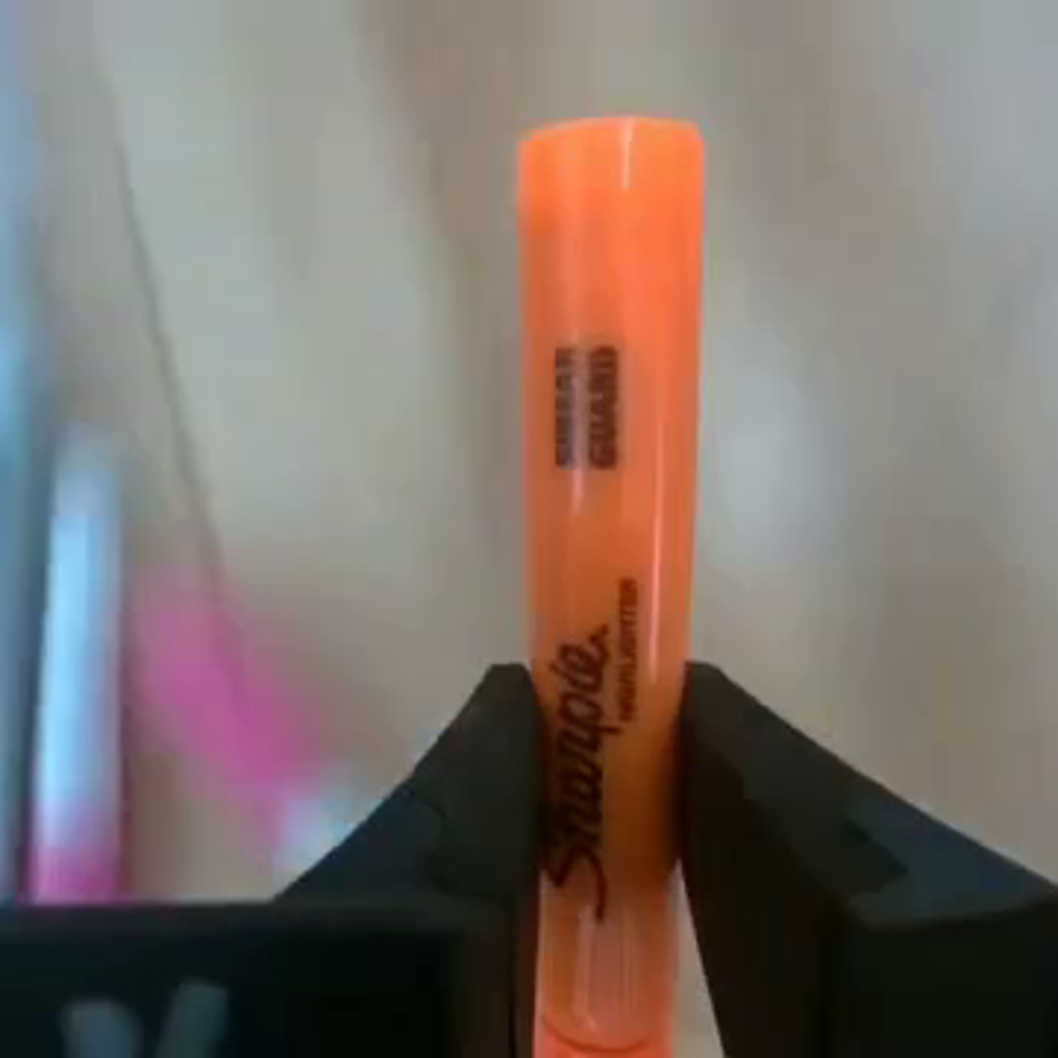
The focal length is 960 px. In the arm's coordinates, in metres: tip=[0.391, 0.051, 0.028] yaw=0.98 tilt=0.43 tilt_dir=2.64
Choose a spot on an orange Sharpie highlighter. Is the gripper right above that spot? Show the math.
Orange Sharpie highlighter: pixel (603, 504)
Spot straight below the gripper: (604, 696)
Error right in the image ~ -0.001 m
Error up in the image ~ 0.020 m
Image right, in the arm's axes = (cos(yaw), sin(yaw)) = (cos(0.98), sin(0.98)) = (0.557, 0.830)
Image up, in the arm's axes = (-sin(yaw), cos(yaw)) = (-0.830, 0.557)
Move = error right * image right + error up * image up = -0.001 * (0.557, 0.830) + 0.020 * (-0.830, 0.557) = (-0.017, 0.010) m
New position = tip + move = (0.391, 0.051) + (-0.017, 0.010) = (0.374, 0.061) m
Distance to move = sqrt((-0.017)**2 + 0.010**2) = 0.01972 m
Lined up (within 0.02 m)? 0.01972 < 0.02, so yes
